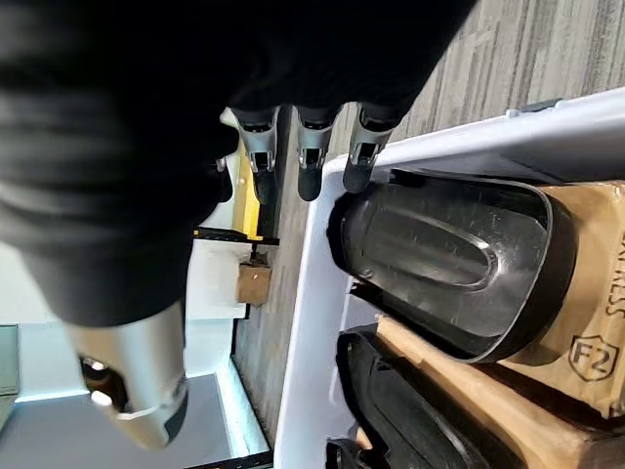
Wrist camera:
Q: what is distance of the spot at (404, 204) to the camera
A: 30.2 centimeters
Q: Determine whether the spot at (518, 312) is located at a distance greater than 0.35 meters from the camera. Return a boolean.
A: False
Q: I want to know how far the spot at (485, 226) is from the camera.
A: 22.8 centimeters
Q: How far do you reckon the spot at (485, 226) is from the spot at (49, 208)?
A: 25.3 centimeters
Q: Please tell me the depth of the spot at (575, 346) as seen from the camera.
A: 18.5 centimeters
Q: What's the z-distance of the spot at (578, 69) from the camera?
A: 56.4 centimeters
